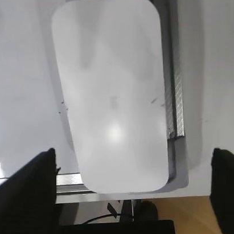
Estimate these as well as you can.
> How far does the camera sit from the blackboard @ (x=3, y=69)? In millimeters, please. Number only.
204
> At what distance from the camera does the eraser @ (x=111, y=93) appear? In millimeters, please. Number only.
169
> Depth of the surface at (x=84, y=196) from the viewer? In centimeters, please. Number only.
25.6
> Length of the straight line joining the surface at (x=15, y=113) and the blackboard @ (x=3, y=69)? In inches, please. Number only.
1.3
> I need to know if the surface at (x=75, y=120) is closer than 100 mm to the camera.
No.
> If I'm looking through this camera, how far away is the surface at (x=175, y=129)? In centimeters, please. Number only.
20.1
